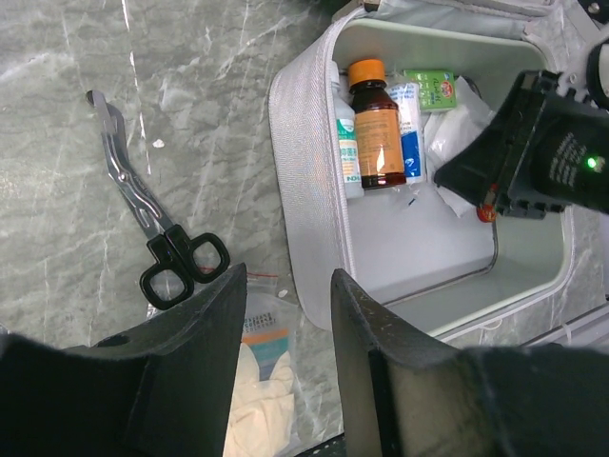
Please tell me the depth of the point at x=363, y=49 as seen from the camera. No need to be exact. 27 cm
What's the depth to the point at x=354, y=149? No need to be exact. 27 cm
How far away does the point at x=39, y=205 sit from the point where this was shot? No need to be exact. 22 cm
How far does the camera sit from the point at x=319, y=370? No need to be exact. 31 cm
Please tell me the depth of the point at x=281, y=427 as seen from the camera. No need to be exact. 29 cm
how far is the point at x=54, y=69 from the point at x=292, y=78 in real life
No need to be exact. 15 cm
